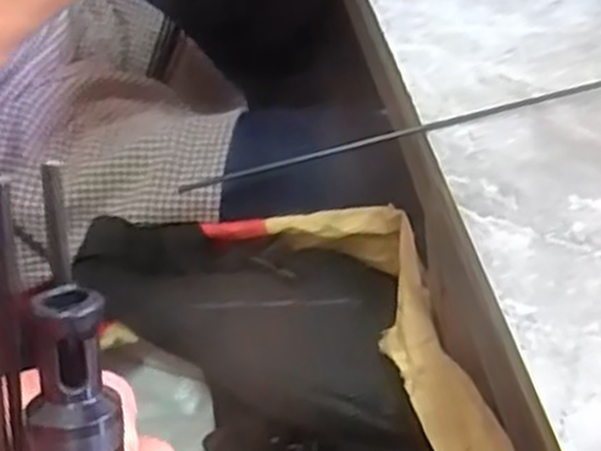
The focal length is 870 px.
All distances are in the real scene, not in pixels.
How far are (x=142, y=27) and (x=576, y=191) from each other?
60.1cm

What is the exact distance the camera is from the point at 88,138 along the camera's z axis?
0.695m

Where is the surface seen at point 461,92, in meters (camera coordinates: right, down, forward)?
(0.082, -0.068, 0.439)

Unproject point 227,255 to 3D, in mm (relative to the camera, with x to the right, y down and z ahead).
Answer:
(-54, 22, 650)

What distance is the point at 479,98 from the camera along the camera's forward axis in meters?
0.432

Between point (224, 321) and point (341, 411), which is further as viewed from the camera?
point (224, 321)

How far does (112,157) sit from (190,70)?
227 millimetres

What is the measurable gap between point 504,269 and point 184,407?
0.424 metres

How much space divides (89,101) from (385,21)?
1.085 ft

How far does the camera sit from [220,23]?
905 mm

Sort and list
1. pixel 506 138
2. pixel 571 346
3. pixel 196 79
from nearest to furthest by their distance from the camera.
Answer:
pixel 571 346 < pixel 506 138 < pixel 196 79

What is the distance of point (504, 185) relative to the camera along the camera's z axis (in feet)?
1.268

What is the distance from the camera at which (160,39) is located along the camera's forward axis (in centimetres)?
87.8

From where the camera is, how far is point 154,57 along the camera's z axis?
87.9 centimetres

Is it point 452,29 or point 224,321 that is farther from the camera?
point 224,321

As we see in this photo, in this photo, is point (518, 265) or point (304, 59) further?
point (304, 59)

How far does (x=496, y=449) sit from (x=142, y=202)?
320 mm

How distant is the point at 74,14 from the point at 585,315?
2.039 ft

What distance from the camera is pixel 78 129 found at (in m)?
0.704

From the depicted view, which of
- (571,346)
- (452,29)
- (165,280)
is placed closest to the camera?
(571,346)

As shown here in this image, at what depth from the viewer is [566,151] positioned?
15.63 inches

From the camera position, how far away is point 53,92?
2.377ft

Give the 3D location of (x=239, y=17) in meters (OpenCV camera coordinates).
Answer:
(-0.063, -0.214, 0.903)
